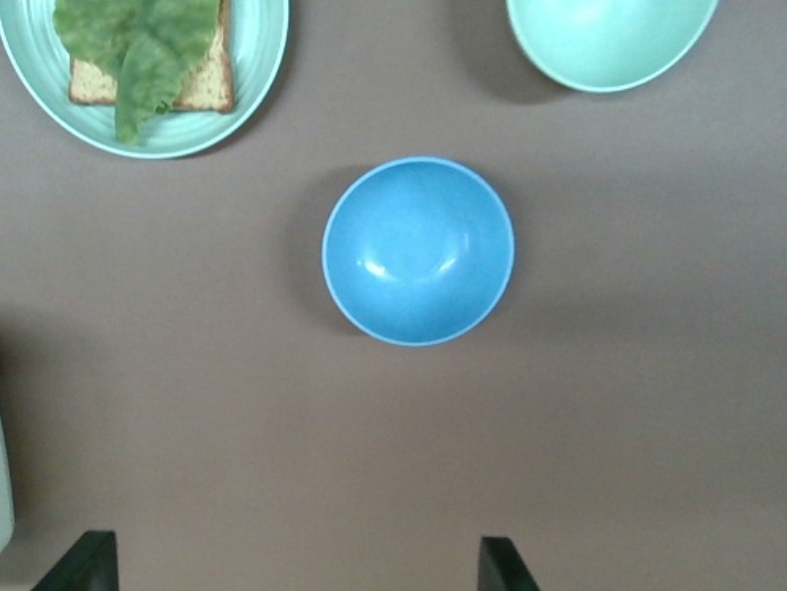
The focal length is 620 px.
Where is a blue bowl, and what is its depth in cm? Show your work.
Position in the image: (418, 249)
Edge pixels: (322, 251), (515, 251)
Span in pixels = 515 − 322 = 193 px
Physical span ≈ 13.7 cm
Distance = focal length × physical span / span in pixels = 620 × 13.7 / 193 = 44.0 cm
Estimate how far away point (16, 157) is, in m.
0.464
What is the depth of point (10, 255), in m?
0.487
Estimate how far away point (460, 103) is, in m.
0.456
